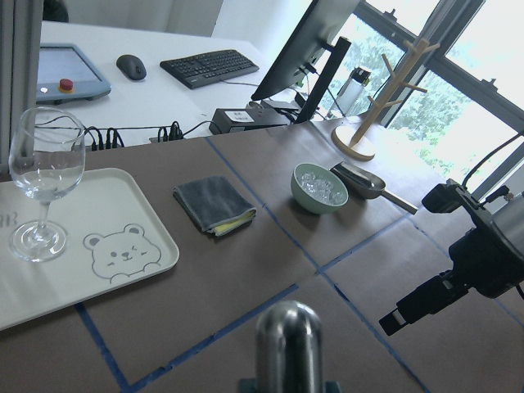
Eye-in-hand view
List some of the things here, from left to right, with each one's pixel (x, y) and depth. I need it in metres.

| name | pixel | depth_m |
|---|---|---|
| clear wine glass | [47, 156] | 0.413 |
| red button | [65, 85] | 0.911 |
| white bear tray | [115, 240] | 0.578 |
| black computer mouse | [131, 65] | 1.136 |
| black keyboard | [200, 70] | 1.328 |
| gray folded cloth | [215, 206] | 0.705 |
| green bowl | [304, 175] | 0.862 |
| black computer monitor | [314, 33] | 1.020 |
| metal scoop | [366, 184] | 0.962 |

